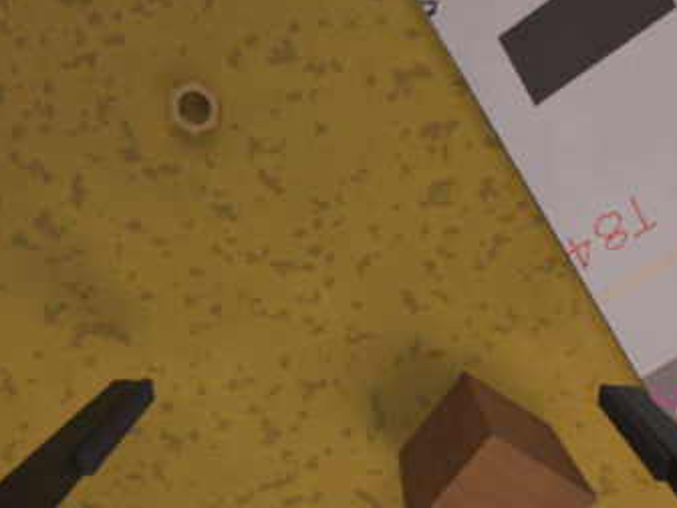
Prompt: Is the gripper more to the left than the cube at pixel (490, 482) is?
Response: yes

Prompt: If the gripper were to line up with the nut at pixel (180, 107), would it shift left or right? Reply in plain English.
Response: In this image, the nut at pixel (180, 107) sits on the gripper's left.

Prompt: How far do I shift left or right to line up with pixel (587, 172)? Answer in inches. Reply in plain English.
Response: The arm's lateral step to align the jaws with pixel (587, 172) is 1.9in to the right.

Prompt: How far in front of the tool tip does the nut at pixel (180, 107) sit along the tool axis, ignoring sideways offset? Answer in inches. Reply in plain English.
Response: The nut at pixel (180, 107) lies ahead of the gripper tips, along the gripper axis, by 0.5in.

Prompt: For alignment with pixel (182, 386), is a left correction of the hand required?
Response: yes

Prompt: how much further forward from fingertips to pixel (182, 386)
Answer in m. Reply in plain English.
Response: Depth-wise, along the approach, pixel (182, 386) lies in front of the fingers by 0.016m.

